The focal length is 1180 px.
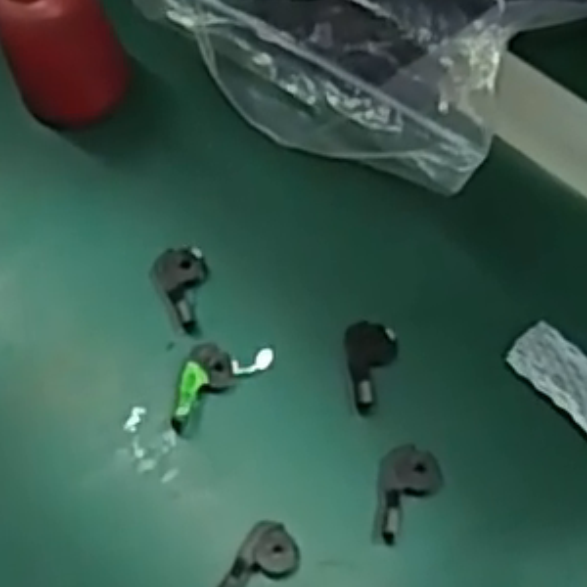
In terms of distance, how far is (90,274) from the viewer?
64.6 cm

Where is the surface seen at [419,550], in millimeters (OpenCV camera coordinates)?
(60, 121, 570)

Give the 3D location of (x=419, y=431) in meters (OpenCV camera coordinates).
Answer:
(0.062, 0.068, 0.589)

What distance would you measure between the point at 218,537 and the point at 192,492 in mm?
26

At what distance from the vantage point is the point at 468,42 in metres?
0.574

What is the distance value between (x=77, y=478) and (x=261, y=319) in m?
0.123

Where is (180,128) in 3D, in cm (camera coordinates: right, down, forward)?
(-6.4, -9.4, 67.2)

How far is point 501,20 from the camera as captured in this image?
0.575 metres

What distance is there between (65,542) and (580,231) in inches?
12.07

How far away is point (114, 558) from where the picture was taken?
602mm

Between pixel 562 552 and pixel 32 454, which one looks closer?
pixel 562 552

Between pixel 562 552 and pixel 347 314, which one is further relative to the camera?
pixel 347 314

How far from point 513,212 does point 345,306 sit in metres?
0.101

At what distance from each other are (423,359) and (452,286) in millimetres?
41

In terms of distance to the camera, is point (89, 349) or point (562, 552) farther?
point (89, 349)

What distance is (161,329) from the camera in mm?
621

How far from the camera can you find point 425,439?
587 millimetres

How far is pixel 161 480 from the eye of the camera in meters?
0.600

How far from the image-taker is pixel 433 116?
577 mm

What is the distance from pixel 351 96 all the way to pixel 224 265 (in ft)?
0.394

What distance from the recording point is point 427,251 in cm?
61.8
